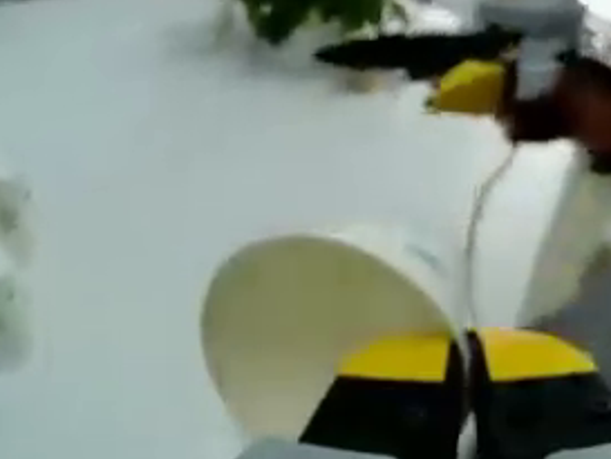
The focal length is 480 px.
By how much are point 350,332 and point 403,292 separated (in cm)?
1.8

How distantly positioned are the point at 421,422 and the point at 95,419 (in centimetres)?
31.0

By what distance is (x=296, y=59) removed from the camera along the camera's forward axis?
890 mm

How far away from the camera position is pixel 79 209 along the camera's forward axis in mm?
469

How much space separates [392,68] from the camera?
0.335m

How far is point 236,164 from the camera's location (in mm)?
597

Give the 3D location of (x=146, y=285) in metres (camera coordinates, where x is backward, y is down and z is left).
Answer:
(-0.417, 0.055, 0.146)

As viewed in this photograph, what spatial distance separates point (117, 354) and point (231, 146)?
1.148ft

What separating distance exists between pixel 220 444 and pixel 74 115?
0.485m

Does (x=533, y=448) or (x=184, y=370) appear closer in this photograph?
(x=533, y=448)

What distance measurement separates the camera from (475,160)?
73.7 cm

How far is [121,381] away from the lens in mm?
337

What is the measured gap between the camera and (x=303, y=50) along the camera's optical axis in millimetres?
877

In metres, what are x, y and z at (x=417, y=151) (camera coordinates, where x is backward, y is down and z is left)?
(-0.728, -0.123, -0.176)

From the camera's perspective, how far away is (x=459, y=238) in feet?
1.829

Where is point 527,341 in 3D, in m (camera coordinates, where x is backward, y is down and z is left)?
(-0.100, 0.028, -0.048)

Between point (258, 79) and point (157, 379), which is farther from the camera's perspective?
point (258, 79)

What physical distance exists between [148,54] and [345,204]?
505 mm

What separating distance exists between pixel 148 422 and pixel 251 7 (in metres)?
0.746

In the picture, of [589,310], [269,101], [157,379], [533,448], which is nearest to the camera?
[533,448]

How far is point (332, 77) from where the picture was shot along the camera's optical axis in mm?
917

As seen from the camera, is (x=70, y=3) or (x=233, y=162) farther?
(x=70, y=3)

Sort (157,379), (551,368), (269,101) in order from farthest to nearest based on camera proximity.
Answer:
(269,101), (157,379), (551,368)
